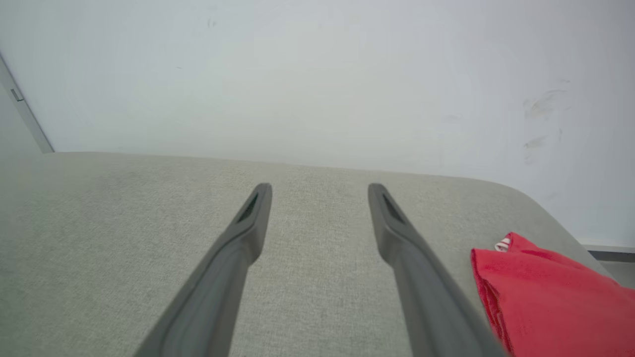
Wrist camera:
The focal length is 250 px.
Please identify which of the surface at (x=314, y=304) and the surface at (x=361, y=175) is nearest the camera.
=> The surface at (x=314, y=304)
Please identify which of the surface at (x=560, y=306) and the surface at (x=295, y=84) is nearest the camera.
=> The surface at (x=560, y=306)
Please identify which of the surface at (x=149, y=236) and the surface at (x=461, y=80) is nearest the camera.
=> The surface at (x=149, y=236)
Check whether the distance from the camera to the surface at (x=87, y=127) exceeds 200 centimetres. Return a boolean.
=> False
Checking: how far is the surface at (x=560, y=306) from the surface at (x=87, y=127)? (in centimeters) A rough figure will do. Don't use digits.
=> One hundred eight centimetres
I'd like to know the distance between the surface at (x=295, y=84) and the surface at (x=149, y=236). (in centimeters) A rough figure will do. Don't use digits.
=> Forty-two centimetres
